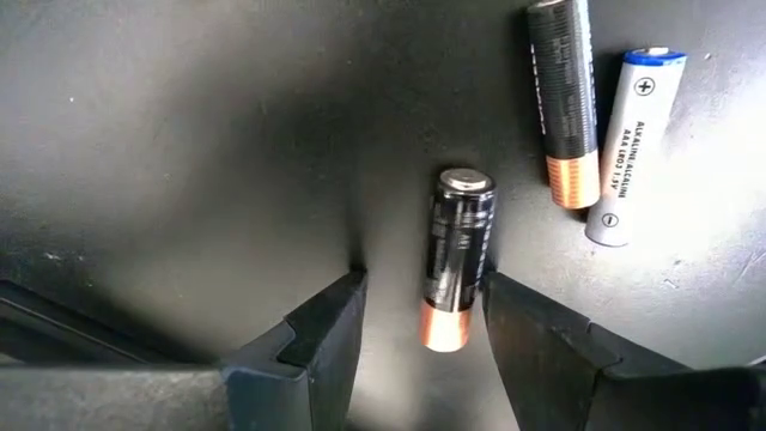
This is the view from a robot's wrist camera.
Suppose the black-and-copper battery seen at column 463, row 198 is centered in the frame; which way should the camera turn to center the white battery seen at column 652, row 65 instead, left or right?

Right.

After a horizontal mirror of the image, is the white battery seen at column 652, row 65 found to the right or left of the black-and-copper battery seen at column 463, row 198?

Left.

